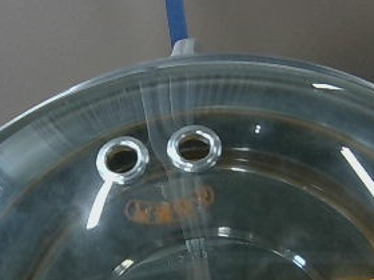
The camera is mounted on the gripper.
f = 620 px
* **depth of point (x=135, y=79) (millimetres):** 216
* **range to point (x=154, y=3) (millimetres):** 368
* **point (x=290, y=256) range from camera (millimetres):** 261
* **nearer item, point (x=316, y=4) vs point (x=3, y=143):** point (x=3, y=143)
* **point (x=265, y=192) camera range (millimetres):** 247
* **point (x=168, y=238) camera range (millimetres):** 256
